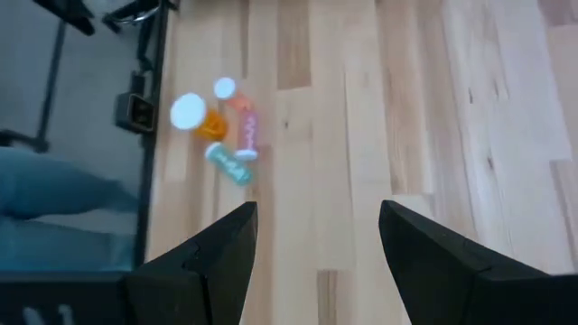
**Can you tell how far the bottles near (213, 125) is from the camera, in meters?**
0.37

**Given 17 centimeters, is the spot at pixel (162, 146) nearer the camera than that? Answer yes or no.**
No.

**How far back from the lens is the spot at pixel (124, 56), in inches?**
60

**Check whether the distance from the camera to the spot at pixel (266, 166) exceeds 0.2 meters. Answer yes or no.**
Yes.

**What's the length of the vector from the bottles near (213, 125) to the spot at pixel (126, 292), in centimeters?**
35

